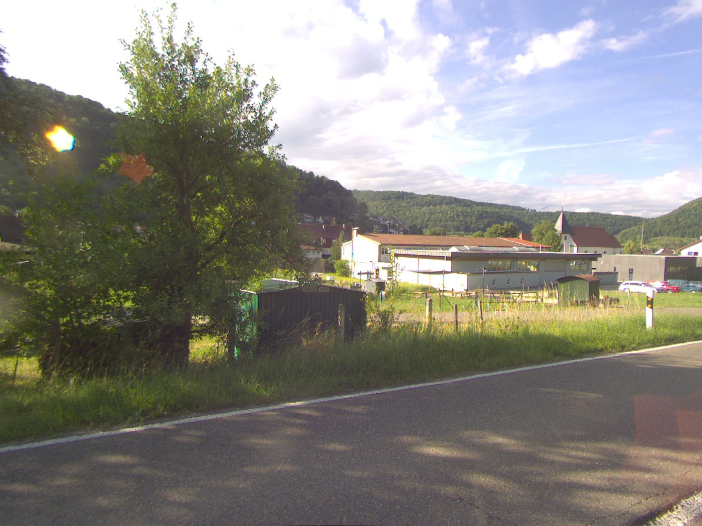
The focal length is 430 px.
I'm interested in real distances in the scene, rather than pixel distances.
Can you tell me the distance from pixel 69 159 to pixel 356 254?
73.6m

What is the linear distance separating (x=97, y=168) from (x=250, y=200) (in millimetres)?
2625

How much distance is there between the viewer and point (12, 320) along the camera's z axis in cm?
631

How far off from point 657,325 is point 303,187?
331 inches

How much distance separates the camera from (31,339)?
5.70 meters

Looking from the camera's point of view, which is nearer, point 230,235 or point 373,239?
point 230,235

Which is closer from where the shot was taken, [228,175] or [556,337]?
[228,175]

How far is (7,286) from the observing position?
5613mm

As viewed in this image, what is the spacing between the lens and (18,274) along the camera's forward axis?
19.9 feet

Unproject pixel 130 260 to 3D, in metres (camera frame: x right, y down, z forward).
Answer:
(-3.09, -0.03, 5.93)

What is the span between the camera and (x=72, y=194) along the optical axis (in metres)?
6.43

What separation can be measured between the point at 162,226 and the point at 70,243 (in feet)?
5.04

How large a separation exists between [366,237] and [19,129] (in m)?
69.7

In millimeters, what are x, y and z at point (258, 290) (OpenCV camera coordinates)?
(-1833, 529, 8405)

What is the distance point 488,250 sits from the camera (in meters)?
60.7

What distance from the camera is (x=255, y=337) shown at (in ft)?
26.2

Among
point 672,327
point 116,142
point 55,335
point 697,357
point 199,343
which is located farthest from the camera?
point 199,343

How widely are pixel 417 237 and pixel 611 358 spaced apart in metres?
73.7

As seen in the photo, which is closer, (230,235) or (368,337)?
(230,235)

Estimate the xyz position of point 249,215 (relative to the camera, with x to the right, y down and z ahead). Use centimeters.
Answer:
(-167, -76, 708)

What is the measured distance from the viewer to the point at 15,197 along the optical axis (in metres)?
5.53

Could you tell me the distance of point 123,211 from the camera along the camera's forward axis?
5.65 meters

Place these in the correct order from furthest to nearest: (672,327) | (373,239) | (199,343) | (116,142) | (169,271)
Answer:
(373,239) > (199,343) > (672,327) > (169,271) > (116,142)
